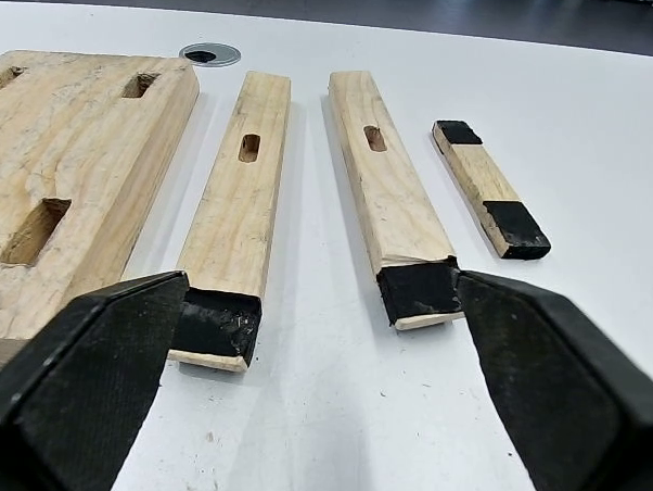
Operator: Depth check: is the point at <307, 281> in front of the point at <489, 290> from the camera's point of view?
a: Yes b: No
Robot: b
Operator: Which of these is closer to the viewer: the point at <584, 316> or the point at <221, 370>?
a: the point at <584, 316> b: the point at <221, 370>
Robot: a
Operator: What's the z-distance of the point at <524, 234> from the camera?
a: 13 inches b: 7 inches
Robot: b
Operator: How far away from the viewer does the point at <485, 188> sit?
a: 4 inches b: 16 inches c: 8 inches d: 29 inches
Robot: c
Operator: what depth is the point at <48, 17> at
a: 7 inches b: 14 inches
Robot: b
